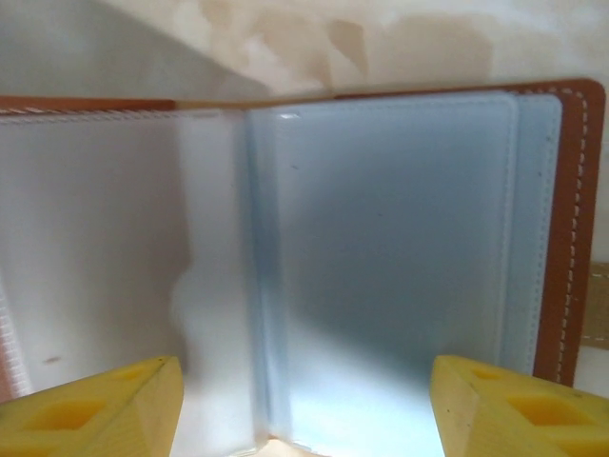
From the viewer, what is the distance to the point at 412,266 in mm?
94

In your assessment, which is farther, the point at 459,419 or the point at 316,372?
the point at 316,372

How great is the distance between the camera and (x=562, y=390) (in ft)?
0.231

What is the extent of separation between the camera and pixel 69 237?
0.274 feet

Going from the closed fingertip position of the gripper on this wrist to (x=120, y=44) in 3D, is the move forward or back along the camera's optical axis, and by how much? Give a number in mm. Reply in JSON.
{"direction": "forward", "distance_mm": 18}

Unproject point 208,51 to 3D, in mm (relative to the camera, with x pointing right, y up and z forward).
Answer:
(-27, 50, 104)

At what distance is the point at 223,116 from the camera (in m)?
0.093

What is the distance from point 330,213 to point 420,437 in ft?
0.226

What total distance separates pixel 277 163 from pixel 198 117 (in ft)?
0.072

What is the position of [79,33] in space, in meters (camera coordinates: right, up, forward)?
(-0.069, 0.061, 0.114)

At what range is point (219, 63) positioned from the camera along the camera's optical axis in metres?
0.104

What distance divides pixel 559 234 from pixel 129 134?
0.331 ft

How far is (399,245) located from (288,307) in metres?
0.035

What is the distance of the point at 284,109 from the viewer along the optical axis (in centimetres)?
9.4

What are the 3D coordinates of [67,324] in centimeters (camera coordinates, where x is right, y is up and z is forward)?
(-5.6, -2.2, 8.7)

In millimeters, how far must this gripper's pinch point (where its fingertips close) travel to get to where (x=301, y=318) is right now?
16

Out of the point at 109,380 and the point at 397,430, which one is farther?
the point at 397,430

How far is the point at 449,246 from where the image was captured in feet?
0.296

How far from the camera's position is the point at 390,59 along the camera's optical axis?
0.092 meters

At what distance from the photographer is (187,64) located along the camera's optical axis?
0.106m

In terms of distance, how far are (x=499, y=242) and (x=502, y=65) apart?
0.041m

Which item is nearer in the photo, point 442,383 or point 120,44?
point 442,383

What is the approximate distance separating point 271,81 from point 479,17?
5.2cm

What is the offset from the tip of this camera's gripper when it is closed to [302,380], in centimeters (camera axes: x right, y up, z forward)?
(-0.1, -0.9, 1.8)

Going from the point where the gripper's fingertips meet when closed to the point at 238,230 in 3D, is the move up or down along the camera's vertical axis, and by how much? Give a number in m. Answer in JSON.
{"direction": "up", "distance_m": 0.036}
